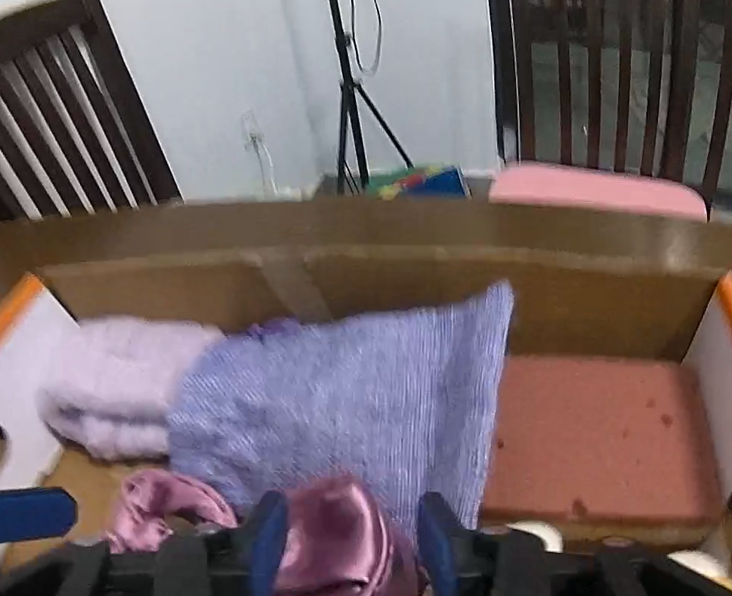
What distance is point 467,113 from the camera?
1.627 metres

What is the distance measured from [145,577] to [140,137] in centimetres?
93.0

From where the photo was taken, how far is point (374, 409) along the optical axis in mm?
194

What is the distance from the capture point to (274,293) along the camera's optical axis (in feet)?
0.787

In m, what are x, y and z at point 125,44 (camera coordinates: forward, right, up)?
(0.916, -0.442, 0.491)

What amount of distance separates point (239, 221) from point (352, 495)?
0.286 m

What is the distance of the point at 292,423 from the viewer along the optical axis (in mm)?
195

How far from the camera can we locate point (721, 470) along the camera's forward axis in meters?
0.161

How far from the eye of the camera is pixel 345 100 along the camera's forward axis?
4.911 feet

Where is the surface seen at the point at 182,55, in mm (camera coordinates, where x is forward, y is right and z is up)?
(1095, -388, 534)

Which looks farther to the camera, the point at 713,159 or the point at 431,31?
the point at 431,31

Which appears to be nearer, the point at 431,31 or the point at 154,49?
the point at 154,49

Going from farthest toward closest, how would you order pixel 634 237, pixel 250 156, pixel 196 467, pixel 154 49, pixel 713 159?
1. pixel 250 156
2. pixel 154 49
3. pixel 713 159
4. pixel 634 237
5. pixel 196 467

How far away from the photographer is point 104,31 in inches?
30.72

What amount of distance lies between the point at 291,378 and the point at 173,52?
108.8cm

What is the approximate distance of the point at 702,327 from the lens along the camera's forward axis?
0.195m

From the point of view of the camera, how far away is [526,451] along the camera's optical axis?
0.183m

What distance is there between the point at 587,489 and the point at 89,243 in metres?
0.412

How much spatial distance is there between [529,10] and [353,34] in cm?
79.1

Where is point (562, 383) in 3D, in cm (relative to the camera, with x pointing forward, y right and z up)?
(20.3, 7.5, -3.1)

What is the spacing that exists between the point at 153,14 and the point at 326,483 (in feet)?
3.666

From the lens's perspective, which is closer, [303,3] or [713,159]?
[713,159]

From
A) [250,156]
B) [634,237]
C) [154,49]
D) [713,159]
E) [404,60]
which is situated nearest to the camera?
[634,237]
